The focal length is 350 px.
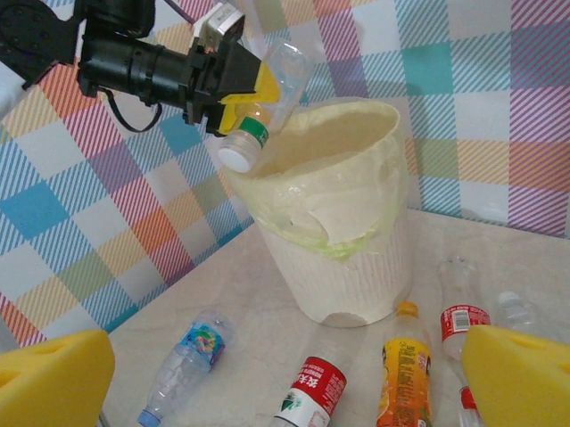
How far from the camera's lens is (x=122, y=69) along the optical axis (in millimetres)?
347

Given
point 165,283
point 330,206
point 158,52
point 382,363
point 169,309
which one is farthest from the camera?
point 165,283

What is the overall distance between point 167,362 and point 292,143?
0.427m

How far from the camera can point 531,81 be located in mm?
529

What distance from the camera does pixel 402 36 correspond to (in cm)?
62.3

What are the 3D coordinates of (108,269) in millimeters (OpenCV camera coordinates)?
(-401, 128, 786)

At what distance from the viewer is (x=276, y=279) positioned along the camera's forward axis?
73.9 cm

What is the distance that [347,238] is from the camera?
45.8 cm

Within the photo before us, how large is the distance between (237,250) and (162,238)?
18.8cm

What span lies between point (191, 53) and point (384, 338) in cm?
47.2

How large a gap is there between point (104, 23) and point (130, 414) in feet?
1.868

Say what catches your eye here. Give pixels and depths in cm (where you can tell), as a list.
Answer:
- clear green-capped bottle (289, 66)
- bin (356, 258): 48.2 cm

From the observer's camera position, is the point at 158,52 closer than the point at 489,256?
Yes

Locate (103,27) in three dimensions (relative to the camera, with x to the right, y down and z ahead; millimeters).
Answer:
(-178, -184, 340)

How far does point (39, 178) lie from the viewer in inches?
26.21

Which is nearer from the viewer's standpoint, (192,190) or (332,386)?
(332,386)

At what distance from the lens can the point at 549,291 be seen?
1.716ft

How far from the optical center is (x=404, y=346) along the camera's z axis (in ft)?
1.484
